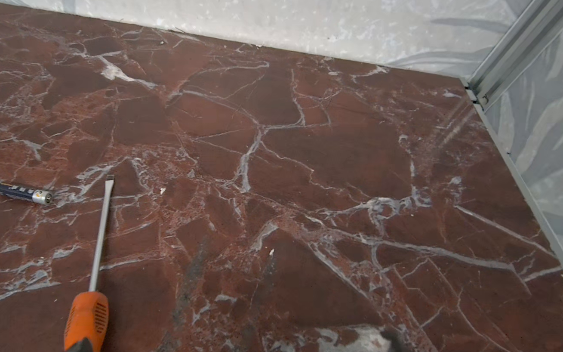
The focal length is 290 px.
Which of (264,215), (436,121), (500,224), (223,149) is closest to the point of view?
(264,215)

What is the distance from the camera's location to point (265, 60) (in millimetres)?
377

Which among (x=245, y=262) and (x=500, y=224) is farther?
(x=500, y=224)

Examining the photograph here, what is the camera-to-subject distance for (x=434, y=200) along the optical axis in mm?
297

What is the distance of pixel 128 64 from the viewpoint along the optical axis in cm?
31.9

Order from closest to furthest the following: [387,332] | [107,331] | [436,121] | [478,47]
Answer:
[107,331]
[387,332]
[436,121]
[478,47]

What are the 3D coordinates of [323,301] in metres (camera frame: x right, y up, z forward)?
(0.028, -0.085, 0.212)

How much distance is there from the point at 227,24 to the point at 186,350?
39.1cm

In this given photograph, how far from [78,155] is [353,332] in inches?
10.15

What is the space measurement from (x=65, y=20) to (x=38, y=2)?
0.295ft

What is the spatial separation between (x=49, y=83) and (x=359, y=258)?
0.34 m

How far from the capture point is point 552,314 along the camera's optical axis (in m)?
0.25

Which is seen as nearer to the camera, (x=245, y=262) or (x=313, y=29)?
(x=245, y=262)

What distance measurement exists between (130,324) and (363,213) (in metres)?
0.20

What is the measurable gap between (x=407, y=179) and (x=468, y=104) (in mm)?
168

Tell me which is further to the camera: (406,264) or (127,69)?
(127,69)

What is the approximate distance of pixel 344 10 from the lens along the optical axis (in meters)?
0.41

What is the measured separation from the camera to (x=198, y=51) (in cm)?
35.9

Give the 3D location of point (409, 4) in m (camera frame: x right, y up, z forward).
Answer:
(0.157, 0.203, 0.416)

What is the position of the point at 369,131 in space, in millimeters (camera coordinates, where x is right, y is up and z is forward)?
(90, 44, 337)

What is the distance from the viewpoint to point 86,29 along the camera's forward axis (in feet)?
1.12

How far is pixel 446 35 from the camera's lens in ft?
1.46

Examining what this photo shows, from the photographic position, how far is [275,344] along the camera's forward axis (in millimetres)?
187
